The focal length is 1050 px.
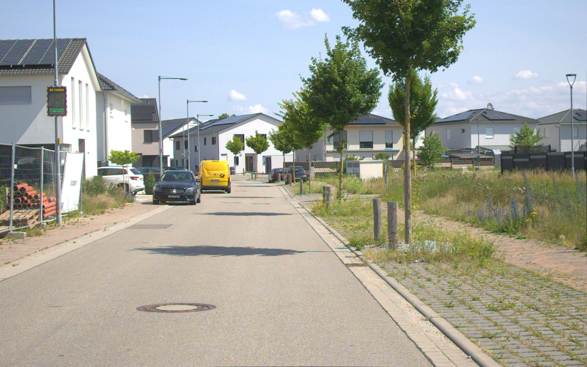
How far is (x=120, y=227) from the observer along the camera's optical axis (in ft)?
86.1

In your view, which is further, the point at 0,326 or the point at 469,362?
the point at 0,326

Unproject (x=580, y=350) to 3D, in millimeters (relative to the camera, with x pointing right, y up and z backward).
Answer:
(2323, -1366, -8436)

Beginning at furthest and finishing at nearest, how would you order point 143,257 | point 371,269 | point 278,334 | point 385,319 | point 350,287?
point 143,257 → point 371,269 → point 350,287 → point 385,319 → point 278,334

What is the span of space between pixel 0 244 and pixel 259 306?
1029 centimetres

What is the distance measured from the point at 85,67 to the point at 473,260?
34833mm

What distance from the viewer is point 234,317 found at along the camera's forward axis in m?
10.8

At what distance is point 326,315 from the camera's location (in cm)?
1083

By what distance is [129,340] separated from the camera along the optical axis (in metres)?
9.19

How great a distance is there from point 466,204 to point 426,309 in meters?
18.5

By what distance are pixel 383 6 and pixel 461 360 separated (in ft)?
35.3

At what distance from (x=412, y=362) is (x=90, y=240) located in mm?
14623

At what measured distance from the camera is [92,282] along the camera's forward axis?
45.4 feet

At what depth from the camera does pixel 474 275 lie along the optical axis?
14.0 m

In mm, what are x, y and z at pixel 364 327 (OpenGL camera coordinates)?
(707, -1410, -10108)

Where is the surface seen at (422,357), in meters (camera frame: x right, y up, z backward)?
(1.07, -1.43, -8.51)

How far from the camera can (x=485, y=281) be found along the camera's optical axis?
13.3 metres

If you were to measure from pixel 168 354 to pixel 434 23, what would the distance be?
10881 millimetres

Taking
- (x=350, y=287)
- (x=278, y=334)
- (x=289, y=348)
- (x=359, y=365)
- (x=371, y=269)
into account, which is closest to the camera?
(x=359, y=365)

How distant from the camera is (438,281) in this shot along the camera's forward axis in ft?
44.4

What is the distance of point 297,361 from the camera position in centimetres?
827

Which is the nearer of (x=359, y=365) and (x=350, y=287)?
(x=359, y=365)

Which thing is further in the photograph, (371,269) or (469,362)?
(371,269)
